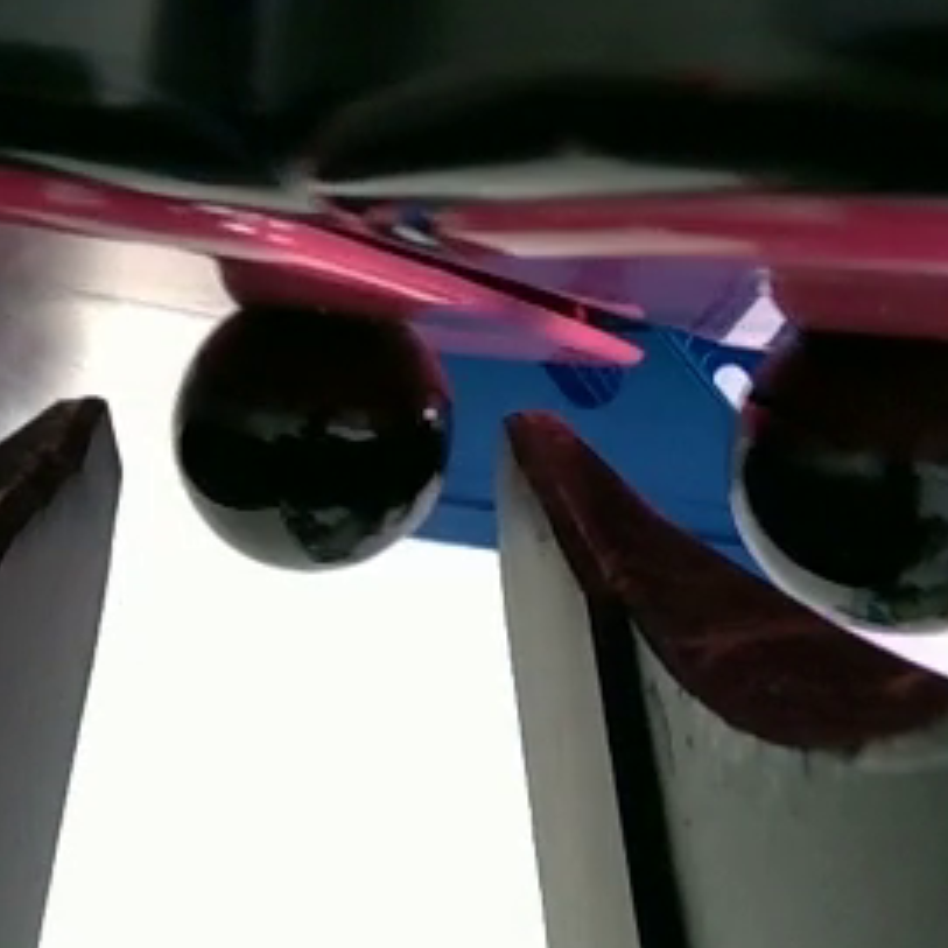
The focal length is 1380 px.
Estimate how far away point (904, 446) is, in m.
0.12
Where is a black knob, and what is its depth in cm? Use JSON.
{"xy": [313, 411], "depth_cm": 14.0}
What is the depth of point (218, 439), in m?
0.14
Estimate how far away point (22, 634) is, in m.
0.11
